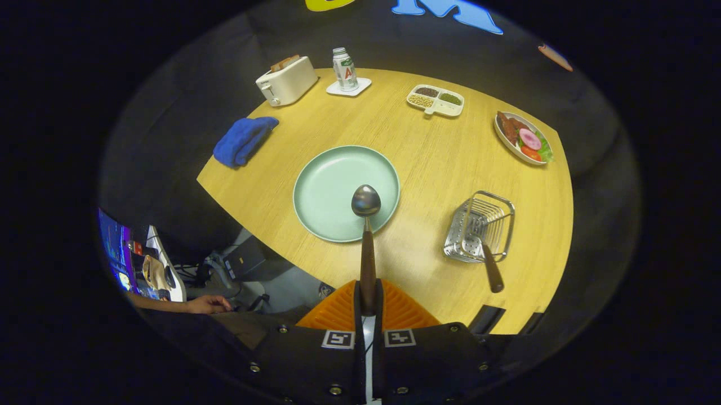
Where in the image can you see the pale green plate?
[346,193]

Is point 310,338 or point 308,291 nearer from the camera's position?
point 310,338

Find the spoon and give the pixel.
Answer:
(366, 235)

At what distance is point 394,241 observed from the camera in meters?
0.307

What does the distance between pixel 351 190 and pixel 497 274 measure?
0.937ft

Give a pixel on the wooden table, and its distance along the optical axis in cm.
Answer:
(428, 163), 35.1 cm

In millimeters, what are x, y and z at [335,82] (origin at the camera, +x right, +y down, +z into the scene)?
(-106, -526, 504)

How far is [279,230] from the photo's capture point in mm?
342

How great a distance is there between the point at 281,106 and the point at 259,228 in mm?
497

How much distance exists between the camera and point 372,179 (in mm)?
347

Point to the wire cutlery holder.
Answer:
(479,226)

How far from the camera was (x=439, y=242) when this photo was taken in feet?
0.968

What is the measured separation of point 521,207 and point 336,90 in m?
0.644

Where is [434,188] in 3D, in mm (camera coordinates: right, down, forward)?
(132, -46, 330)

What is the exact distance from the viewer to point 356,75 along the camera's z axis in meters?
0.533

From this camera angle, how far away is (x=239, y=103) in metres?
0.577

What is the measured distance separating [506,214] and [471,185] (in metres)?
0.100

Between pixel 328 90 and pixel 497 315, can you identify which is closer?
pixel 497 315

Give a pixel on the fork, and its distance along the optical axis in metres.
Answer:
[489, 265], 0.163 metres

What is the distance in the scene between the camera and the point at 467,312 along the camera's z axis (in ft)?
0.770

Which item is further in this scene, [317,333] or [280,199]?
[280,199]

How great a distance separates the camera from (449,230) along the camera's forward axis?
0.276 meters
